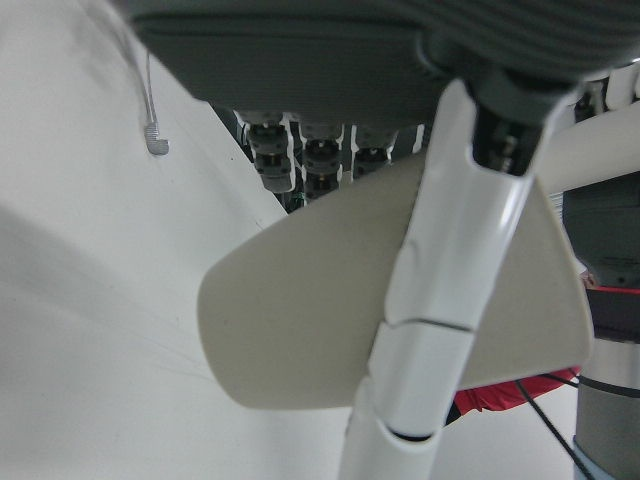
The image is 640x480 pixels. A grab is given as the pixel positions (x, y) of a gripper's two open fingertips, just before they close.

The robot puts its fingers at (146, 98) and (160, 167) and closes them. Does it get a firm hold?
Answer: Yes

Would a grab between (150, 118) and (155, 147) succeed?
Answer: No

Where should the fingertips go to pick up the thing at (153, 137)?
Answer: [[136, 133], [170, 153]]

